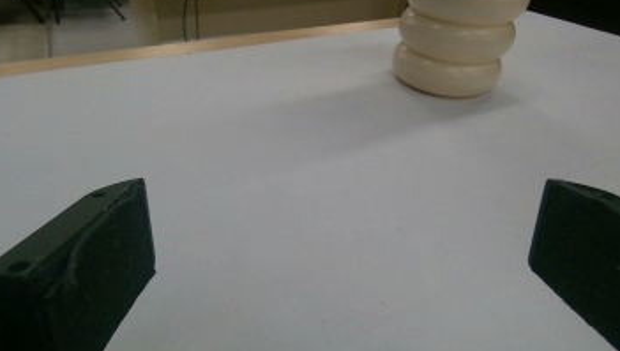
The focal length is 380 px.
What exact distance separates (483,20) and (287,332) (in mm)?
291

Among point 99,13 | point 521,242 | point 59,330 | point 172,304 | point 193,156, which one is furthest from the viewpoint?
point 99,13

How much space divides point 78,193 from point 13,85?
0.190 metres

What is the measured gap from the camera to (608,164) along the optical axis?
289 millimetres

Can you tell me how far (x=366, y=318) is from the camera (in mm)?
168

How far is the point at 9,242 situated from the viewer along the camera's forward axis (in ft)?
0.618

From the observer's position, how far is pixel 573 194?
3.26 inches

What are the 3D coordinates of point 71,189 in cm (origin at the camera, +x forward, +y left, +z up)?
(22.4, 14.3, -0.8)

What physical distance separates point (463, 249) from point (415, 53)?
21.4cm

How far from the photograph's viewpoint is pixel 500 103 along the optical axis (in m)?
0.365

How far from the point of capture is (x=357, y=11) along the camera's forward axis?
181.1cm

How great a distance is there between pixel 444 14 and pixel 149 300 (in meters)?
0.306

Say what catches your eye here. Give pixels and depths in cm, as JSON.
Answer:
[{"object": "cup", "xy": [461, 34], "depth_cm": 32.6}]

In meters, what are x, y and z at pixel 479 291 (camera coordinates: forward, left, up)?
(0.185, -0.082, -0.056)

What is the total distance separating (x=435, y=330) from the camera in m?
0.166

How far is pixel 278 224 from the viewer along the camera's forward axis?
21.2cm

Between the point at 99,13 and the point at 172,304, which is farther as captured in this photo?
the point at 99,13

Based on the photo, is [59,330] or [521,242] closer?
[59,330]
